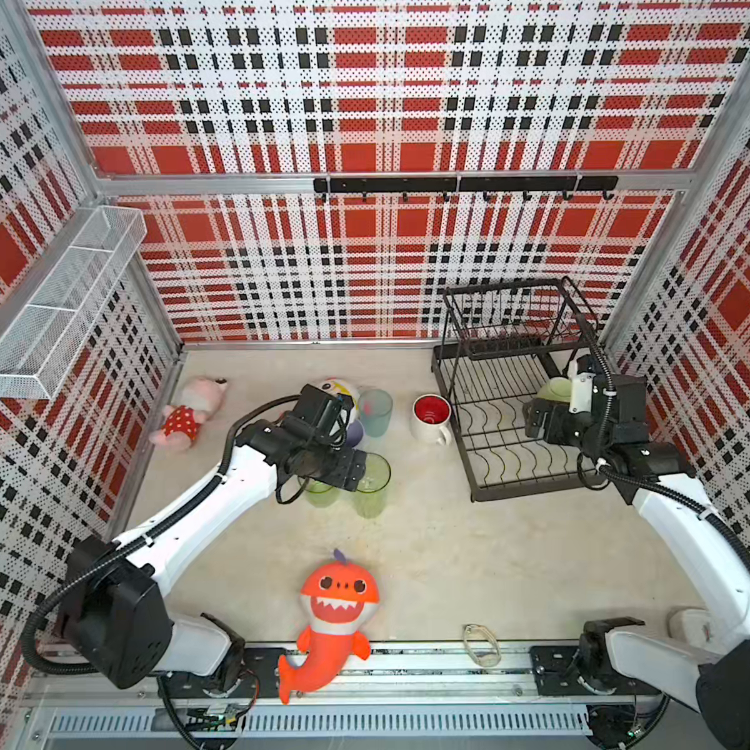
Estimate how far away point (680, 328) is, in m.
0.993
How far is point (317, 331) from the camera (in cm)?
127.2
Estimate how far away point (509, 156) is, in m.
0.893
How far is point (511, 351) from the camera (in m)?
0.872
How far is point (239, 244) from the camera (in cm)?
104.7
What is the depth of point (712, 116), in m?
0.839
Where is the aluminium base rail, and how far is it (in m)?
(401, 692), 0.736 m
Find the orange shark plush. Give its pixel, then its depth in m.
(337, 598), 0.766 m
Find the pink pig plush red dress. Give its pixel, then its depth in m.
(183, 420), 1.005 m
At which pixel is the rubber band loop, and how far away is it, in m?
(486, 660), 0.741 m
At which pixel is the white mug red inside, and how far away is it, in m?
(430, 413), 1.064 m
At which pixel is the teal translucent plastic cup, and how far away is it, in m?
(375, 407), 1.034 m
